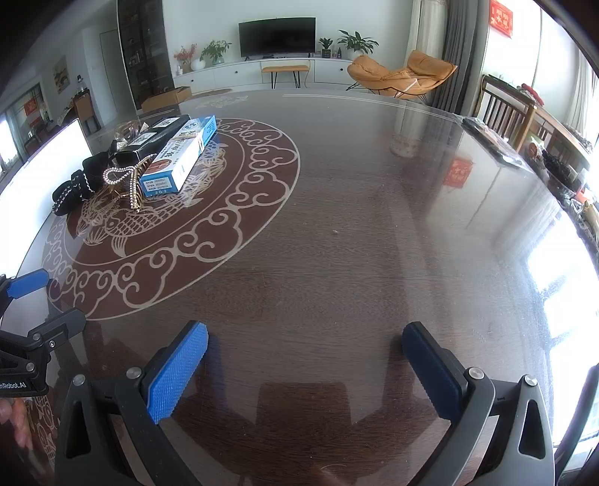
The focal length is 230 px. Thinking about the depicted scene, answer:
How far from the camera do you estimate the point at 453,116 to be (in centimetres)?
39.3

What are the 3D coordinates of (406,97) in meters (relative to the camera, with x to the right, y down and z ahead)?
(0.780, -1.206, 1.263)

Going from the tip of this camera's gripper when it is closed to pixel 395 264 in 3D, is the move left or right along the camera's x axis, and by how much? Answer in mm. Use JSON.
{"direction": "right", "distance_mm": 62}

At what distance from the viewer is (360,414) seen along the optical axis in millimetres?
94

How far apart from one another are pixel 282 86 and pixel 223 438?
2739mm

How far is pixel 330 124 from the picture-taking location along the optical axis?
28.8cm

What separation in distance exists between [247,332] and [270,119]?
0.308 meters

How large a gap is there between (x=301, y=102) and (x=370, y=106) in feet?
0.427

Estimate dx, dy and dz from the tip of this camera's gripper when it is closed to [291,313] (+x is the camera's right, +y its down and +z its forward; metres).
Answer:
(-0.007, -0.006, -0.002)

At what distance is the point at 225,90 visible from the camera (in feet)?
6.251

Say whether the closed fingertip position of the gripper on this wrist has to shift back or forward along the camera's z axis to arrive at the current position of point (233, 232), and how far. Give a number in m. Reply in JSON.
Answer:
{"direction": "forward", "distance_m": 0.034}

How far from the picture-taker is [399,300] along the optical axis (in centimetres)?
13.1

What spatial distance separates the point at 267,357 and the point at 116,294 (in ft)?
0.415

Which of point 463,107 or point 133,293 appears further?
point 463,107

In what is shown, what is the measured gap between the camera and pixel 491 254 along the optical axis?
5.95 inches

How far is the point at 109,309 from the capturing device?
125 mm

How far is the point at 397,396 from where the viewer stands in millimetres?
98

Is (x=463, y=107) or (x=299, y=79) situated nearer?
(x=463, y=107)

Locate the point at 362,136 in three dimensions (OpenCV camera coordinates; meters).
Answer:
(0.080, -0.162, 0.265)

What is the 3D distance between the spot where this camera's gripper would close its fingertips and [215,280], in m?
0.061

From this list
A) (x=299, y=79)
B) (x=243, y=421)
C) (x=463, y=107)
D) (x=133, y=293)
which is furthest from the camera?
(x=299, y=79)

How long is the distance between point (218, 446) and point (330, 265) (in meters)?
0.126

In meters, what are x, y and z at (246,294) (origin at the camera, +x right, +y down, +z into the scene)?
(-0.033, 0.021, 0.134)

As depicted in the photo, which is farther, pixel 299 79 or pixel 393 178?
pixel 299 79

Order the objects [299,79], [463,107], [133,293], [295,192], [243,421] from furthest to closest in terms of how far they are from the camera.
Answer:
[299,79] → [463,107] → [295,192] → [133,293] → [243,421]

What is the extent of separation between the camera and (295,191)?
7.45 inches

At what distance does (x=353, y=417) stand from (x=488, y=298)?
12.8 cm
